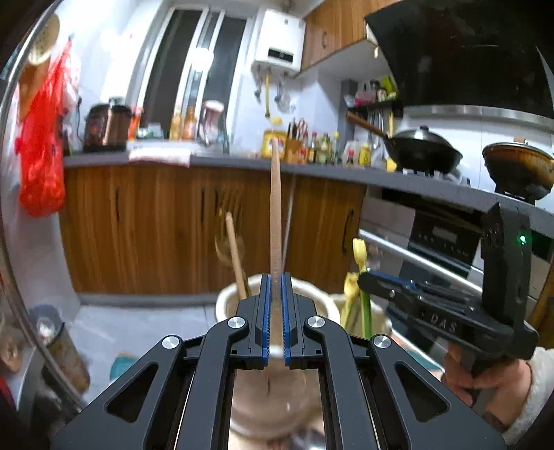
range to the spot at pixel (333, 161): 1.208 m
the spot at pixel (395, 262) distance to camera: 0.513 m
farther target (the spot at pixel (305, 171), the spot at pixel (417, 303)): The spot at pixel (305, 171)
depth excess of the spot at pixel (234, 57) over the spot at pixel (267, 197): 0.298 m
distance camera to the spot at pixel (288, 156): 1.384 m
